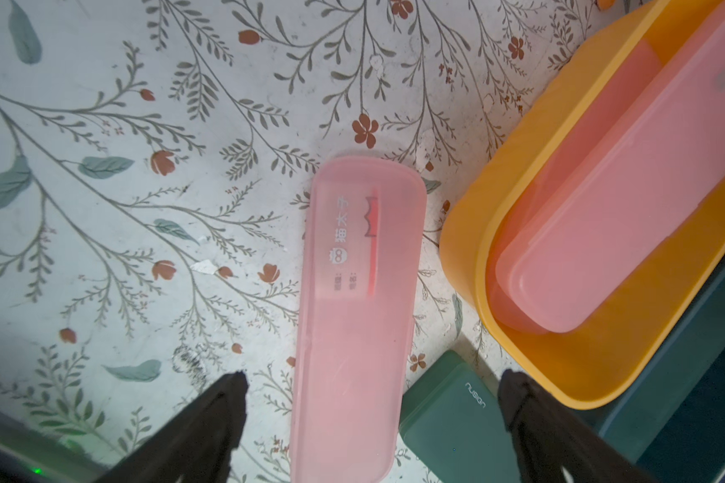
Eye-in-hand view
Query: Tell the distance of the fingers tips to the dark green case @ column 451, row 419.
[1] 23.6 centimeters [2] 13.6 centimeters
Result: [2] 13.6 centimeters
